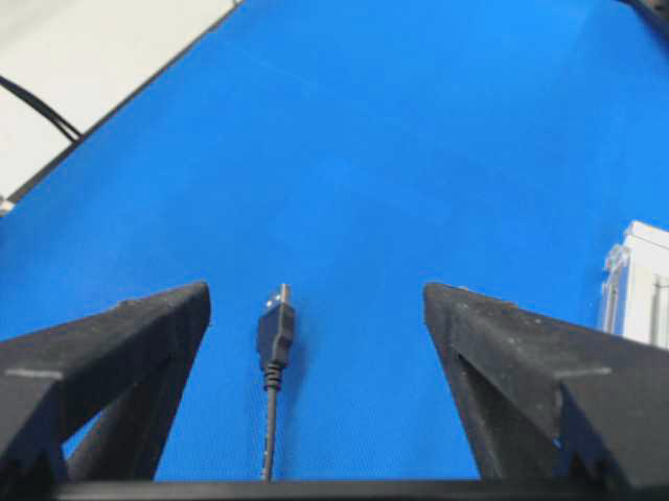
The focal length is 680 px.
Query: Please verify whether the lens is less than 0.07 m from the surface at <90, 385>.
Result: nope
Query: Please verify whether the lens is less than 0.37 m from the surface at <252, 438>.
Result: yep
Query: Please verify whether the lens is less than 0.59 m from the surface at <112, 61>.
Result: yep
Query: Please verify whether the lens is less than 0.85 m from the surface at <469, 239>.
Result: yep
